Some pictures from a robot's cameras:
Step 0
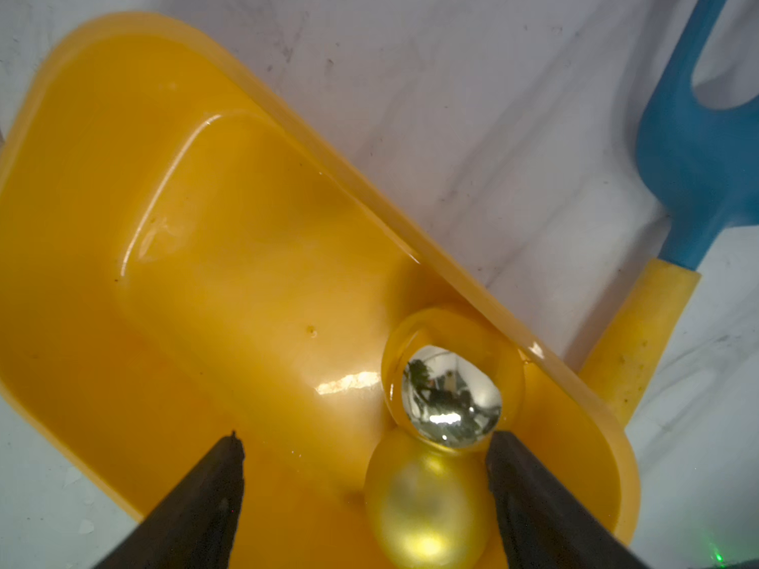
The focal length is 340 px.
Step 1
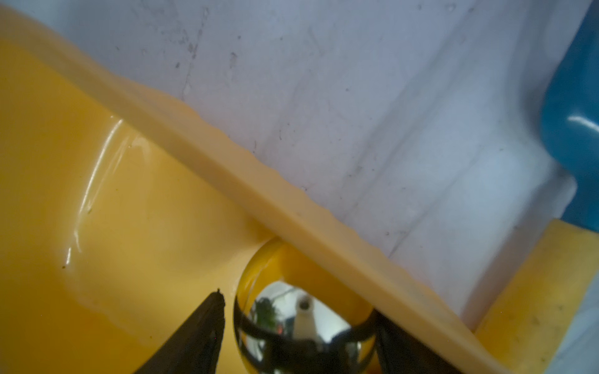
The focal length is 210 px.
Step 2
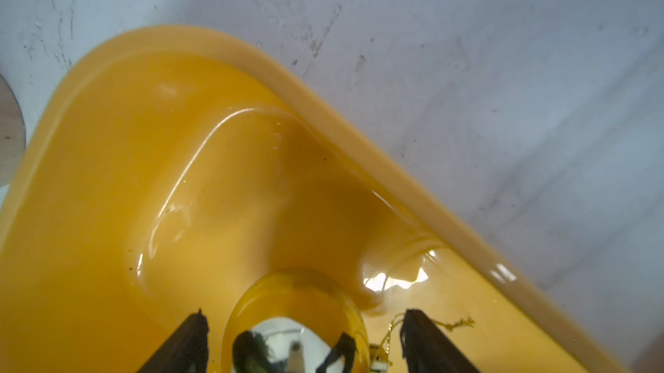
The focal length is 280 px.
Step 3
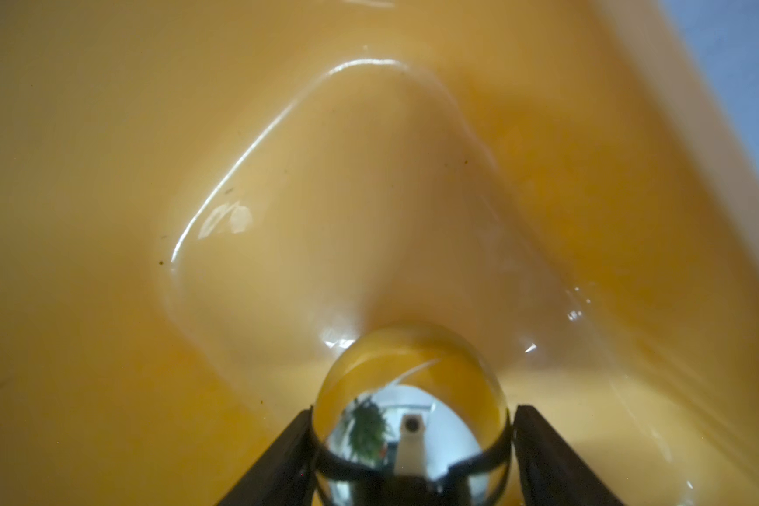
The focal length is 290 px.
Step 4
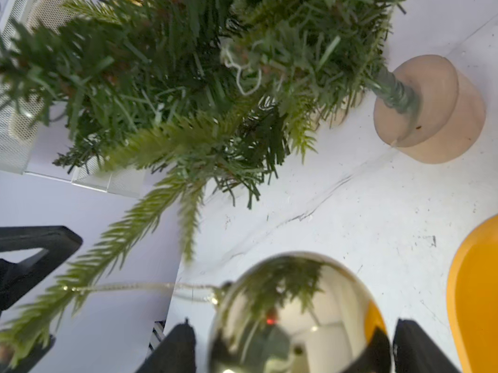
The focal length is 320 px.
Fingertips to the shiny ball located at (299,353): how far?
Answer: The separation between the fingertips and the shiny ball located at (299,353) measures 0.9 inches.
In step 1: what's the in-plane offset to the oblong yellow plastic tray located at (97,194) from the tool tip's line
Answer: The gripper is lined up with the oblong yellow plastic tray located at (97,194) once it moves 4.6 inches to the left and 1.1 inches up.
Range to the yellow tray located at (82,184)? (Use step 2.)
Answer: The camera sees the yellow tray located at (82,184) at a depth of 4.0 inches.
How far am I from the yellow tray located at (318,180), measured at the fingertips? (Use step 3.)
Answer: Distance from the claw tips to the yellow tray located at (318,180) is estimated at 3.3 inches.
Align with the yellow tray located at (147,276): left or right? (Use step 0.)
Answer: In the photo, the yellow tray located at (147,276) is found to the left of the gripper.
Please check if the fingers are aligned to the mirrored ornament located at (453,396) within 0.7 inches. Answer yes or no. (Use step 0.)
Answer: no
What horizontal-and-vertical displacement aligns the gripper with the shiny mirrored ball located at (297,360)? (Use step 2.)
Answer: The sideways and vertical offset from the gripper's axis to the shiny mirrored ball located at (297,360) is 0.1 inches to the left and 0.6 inches down.
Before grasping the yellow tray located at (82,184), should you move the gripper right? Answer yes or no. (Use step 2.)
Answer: no
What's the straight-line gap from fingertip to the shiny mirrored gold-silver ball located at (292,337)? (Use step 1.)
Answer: The shiny mirrored gold-silver ball located at (292,337) lies roughly 0.8 inches from the fingertips.
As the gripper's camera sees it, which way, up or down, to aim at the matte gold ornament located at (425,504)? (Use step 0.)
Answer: Pointing the TCP at the matte gold ornament located at (425,504) means moving it in the image down.
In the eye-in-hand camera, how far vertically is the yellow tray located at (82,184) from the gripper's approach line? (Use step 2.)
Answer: To bring the jaws onto the yellow tray located at (82,184) vertically in the wrist view, the gripper should travel 1.5 inches up.
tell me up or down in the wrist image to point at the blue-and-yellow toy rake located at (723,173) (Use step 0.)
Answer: As shown by the wrist cam, the gripper reaches the blue-and-yellow toy rake located at (723,173) in aim by moving up.
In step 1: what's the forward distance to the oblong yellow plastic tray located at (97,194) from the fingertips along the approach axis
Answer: Measured along the approach axis, the fingertips are short of the oblong yellow plastic tray located at (97,194) by 1.7 inches.
